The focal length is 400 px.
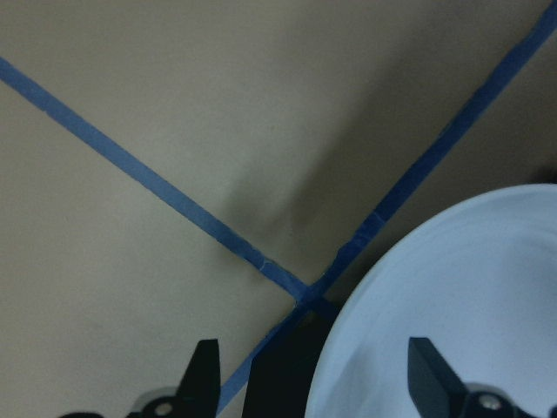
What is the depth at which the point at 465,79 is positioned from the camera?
196 mm

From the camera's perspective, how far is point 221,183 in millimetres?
212

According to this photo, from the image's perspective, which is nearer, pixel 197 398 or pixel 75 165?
pixel 197 398

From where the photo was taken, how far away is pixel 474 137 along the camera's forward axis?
0.201 m

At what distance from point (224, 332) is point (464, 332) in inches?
4.94

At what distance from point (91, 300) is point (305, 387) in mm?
128

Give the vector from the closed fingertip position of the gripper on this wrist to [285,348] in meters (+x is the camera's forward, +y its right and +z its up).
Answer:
(0.061, -0.010, -0.018)

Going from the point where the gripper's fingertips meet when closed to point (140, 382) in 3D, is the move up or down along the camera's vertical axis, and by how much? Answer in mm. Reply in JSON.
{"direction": "down", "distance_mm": 45}

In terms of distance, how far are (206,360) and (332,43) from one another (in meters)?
0.152

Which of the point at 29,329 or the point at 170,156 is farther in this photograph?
the point at 29,329

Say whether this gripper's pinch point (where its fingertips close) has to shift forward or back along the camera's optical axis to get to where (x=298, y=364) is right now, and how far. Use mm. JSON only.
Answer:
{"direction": "forward", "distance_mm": 47}

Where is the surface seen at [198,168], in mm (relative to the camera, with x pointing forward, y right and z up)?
(210, -43, 22)

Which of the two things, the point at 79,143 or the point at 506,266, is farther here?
the point at 79,143

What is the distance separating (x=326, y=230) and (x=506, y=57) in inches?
4.73

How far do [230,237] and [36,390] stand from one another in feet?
0.511

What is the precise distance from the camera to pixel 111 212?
0.712 ft

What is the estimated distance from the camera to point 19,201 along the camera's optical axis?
0.217 meters

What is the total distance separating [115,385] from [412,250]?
191 mm

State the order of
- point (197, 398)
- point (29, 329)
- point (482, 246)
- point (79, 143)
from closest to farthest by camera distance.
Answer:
point (197, 398) → point (482, 246) → point (79, 143) → point (29, 329)

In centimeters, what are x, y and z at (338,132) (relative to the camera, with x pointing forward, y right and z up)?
(20.4, 2.9, 3.9)

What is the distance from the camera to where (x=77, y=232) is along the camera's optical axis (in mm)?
220

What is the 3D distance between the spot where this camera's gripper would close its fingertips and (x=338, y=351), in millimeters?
10

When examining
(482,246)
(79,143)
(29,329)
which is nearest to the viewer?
(482,246)

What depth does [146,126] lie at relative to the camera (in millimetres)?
207

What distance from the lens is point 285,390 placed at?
0.196 metres

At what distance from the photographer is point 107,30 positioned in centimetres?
19.7

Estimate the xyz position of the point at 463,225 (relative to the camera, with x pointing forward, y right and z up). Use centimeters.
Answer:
(17.3, 7.8, -0.7)
